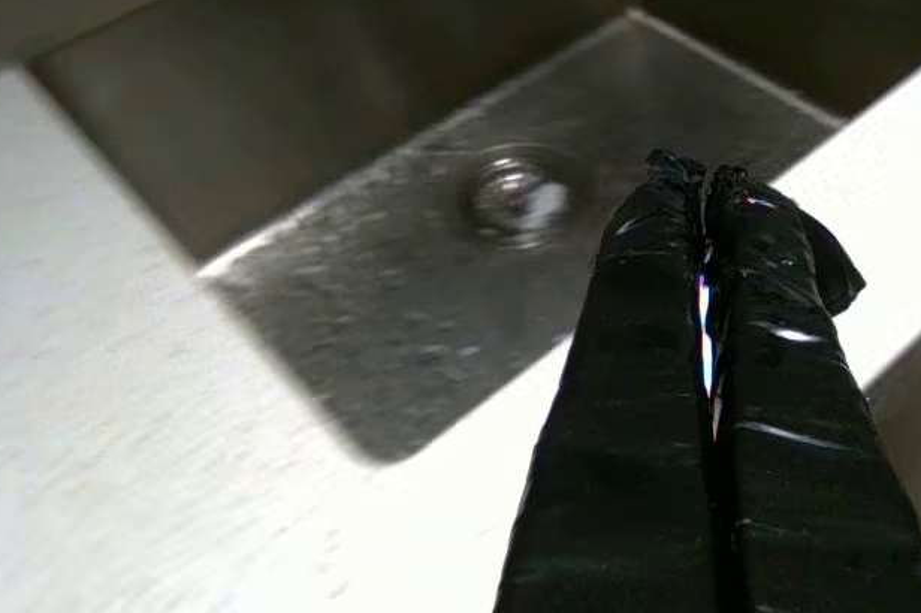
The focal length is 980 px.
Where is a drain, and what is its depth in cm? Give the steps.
Pixel: (522, 189)
Opposite edges: (461, 196), (577, 196)
Span in pixels = 577 − 461 = 116 px
Actual span ≈ 9.1 cm
Distance from the camera = focal length × actual span ÷ span in pixels = 980 × 9.1 ÷ 116 = 76.9 cm
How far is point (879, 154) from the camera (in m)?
0.44
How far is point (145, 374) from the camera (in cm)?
39.6
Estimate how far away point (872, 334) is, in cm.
37.7
